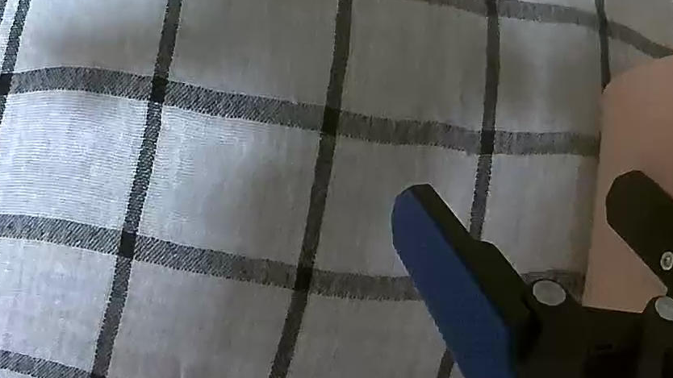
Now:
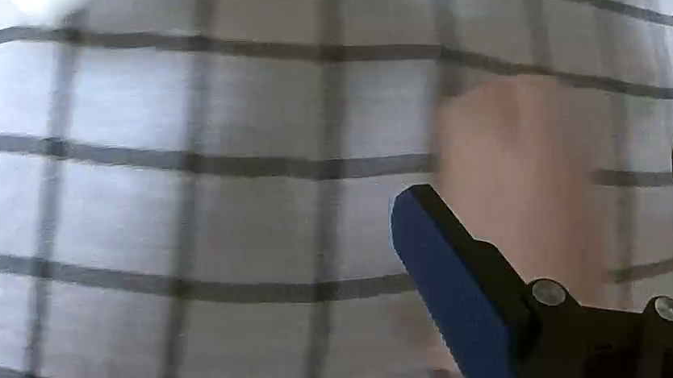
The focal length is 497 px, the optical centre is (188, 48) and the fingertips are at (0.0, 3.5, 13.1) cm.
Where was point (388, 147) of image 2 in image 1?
[546, 122]
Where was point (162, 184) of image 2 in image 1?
[286, 144]
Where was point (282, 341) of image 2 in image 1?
[409, 347]
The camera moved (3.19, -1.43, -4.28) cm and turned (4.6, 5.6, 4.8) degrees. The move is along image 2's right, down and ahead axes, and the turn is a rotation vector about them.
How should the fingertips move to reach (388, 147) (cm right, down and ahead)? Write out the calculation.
Match in image 1: (546, 122)
Lens distortion: too large to triangulate
Estimated depth ~ 20.2 cm
Right of the camera ~ 8.8 cm
Down from the camera ~ 4.3 cm
From the fingertips = (right, down, depth) - fingertips = (8.8, 4.3, 20.2) - (0.0, 3.5, 13.1) = (8.8, 0.8, 7.1) cm
Would closing now pinch that exact spot? no
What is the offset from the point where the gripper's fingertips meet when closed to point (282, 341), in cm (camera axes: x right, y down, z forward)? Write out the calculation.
Match in image 1: (409, 347)
Lens distortion: too large to triangulate
Estimated depth ~ 17.4 cm
Right of the camera ~ 3.8 cm
Down from the camera ~ 11.9 cm
From the fingertips = (right, down, depth) - fingertips = (3.8, 11.9, 17.4) - (0.0, 3.5, 13.1) = (3.8, 8.4, 4.3) cm
Would closing now pinch that exact spot? no
